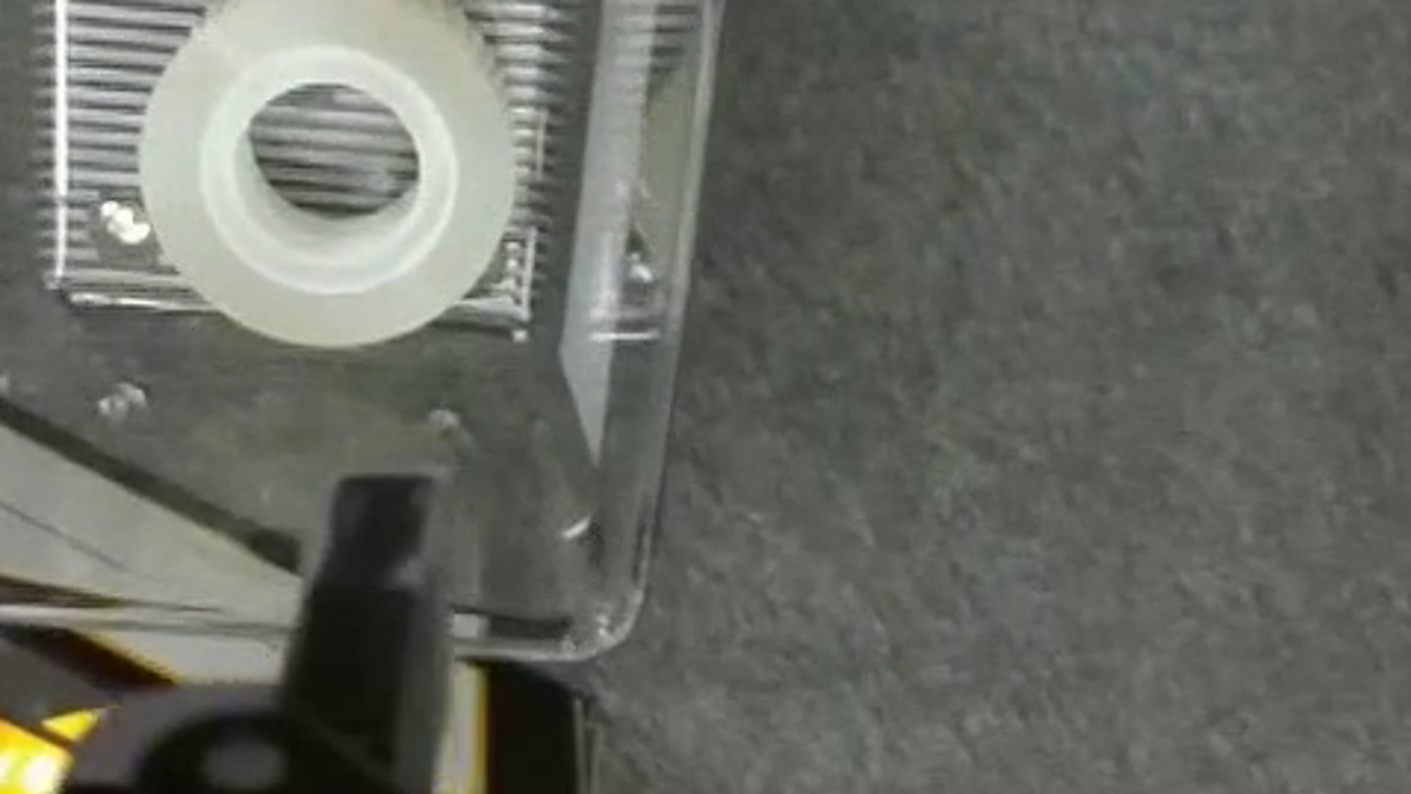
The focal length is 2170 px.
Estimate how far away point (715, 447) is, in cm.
35.4
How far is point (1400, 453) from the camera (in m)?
0.361
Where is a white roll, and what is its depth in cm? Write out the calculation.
Location: (335, 281)
Endpoints: (140, 154), (512, 154)
Size in the image = 512 − 140 = 372 px
Physical size ≈ 5.3 cm
Depth = focal length × physical size ÷ size in the image = 2170 × 5.3 ÷ 372 = 30.9 cm
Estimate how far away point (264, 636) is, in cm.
34.0
